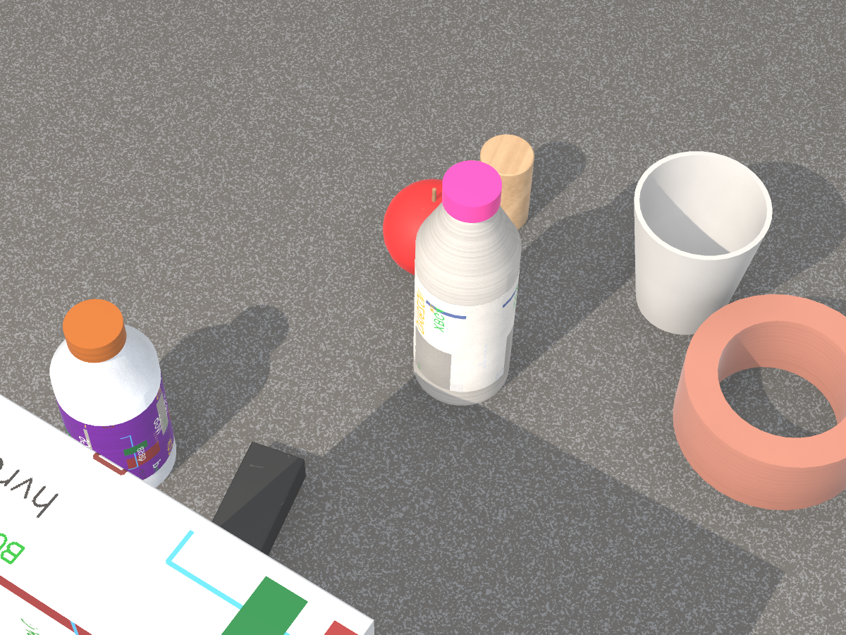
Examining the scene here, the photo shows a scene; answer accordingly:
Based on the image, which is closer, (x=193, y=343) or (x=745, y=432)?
(x=745, y=432)

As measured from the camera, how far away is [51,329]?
3.317 feet

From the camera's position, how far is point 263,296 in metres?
1.027

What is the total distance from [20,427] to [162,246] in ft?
1.380

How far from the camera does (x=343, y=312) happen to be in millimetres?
1021

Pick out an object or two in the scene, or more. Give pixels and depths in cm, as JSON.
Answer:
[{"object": "bottle", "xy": [113, 391], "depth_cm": 87.0}]

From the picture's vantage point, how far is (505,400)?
0.988m

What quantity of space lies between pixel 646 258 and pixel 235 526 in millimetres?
273

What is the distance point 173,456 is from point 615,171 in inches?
13.24

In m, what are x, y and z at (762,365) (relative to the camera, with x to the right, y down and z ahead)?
(0.198, 0.028, 1.002)

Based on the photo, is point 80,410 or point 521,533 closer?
point 80,410

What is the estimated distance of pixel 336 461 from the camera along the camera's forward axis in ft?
3.162

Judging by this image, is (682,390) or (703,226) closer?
(682,390)

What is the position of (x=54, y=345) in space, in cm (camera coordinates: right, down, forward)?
(-21.6, 1.6, 100.5)

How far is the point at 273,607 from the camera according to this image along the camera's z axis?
23.44 inches

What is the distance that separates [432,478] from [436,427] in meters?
0.033

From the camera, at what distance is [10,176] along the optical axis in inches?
42.36

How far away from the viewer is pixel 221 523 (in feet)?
3.011
